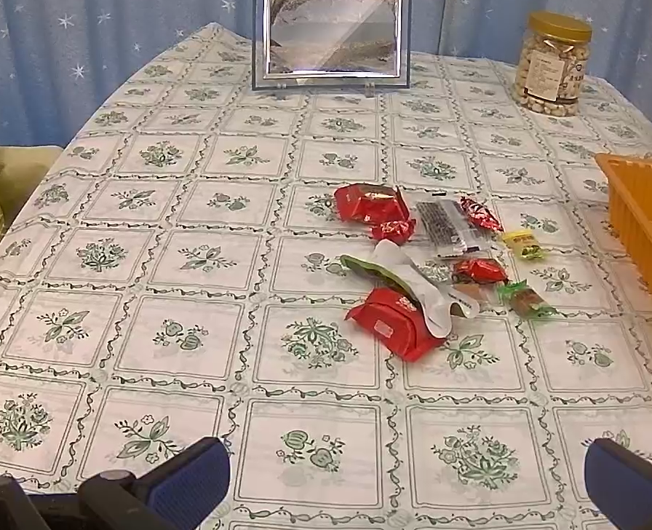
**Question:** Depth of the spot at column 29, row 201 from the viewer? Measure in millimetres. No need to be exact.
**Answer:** About 539 millimeters

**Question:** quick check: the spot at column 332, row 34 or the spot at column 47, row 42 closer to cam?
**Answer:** The spot at column 332, row 34

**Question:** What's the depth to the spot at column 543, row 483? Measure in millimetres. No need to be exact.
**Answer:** About 294 millimeters

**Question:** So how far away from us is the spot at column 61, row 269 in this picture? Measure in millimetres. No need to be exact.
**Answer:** About 444 millimeters

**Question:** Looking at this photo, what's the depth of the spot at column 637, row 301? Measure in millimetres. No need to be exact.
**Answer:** About 424 millimeters

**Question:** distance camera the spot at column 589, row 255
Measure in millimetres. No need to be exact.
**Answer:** About 476 millimeters

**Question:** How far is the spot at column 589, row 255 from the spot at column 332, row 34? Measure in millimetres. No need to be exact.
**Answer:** About 458 millimeters

